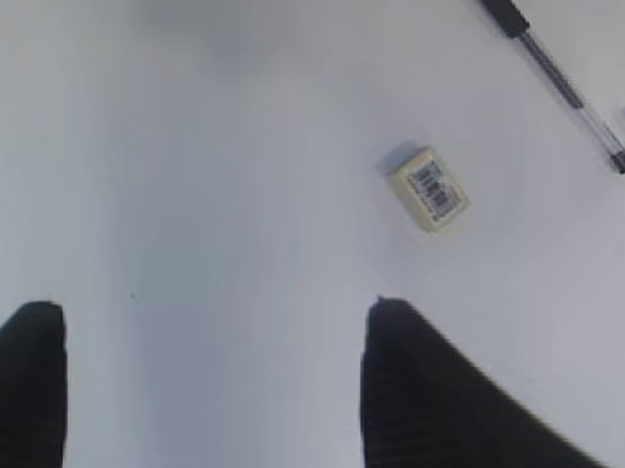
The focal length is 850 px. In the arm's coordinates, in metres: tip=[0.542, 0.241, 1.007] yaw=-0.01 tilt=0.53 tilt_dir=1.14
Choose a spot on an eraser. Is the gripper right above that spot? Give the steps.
Eraser: pixel (427, 187)
Going straight down, the gripper lands at: (74, 279)
Offset right in the image ≈ 0.150 m
Offset up in the image ≈ 0.039 m
Image right, in the arm's axes = (cos(yaw), sin(yaw)) = (cos(-0.01), sin(-0.01)) = (1.000, -0.010)
Image up, in the arm's axes = (-sin(yaw), cos(yaw)) = (0.010, 1.000)
Move = offset right · image right + offset up · image up = 0.150 · (1.000, -0.010) + 0.039 · (0.010, 1.000) = (0.150, 0.037) m
New position = tip + move = (0.542, 0.241) + (0.150, 0.037) = (0.692, 0.278) m
Distance to move = √(0.150² + 0.037²) = 0.154 m
Lined up (within 0.02 m)? 0.154 ≥ 0.02, so no
